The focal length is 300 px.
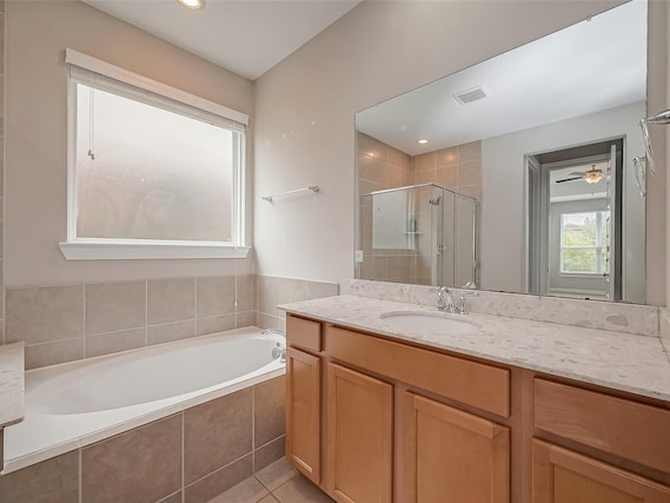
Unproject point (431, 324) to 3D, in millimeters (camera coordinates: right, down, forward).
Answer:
(461, 348, 1404)

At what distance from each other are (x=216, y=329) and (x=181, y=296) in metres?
0.39

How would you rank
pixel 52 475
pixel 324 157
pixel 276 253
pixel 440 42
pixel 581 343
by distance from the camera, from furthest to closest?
pixel 276 253 → pixel 324 157 → pixel 440 42 → pixel 52 475 → pixel 581 343

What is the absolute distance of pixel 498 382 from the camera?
0.82 metres

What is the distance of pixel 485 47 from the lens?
4.45 ft

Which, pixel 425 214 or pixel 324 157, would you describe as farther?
pixel 324 157

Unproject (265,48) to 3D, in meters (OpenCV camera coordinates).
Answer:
(-0.53, -1.54, 2.26)

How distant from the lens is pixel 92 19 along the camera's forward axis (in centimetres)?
189

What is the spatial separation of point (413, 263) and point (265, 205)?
148cm

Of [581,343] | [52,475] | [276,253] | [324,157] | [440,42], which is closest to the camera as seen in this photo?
[581,343]

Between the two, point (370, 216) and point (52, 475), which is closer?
point (52, 475)

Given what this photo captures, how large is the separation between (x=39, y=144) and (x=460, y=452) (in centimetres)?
255

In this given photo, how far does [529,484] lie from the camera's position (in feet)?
2.54

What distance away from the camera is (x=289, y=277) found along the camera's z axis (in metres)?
2.35

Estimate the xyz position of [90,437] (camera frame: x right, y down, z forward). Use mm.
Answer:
(-936, 712, 1150)

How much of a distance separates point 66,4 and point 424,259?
8.53ft

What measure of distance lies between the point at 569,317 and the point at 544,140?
2.43 ft

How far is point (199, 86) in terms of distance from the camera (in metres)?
2.37

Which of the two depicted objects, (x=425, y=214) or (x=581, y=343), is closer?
(x=581, y=343)

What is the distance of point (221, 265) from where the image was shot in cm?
250

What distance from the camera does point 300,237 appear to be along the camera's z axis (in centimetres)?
226

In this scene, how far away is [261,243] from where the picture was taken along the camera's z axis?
8.61ft

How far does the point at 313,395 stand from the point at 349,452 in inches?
10.6
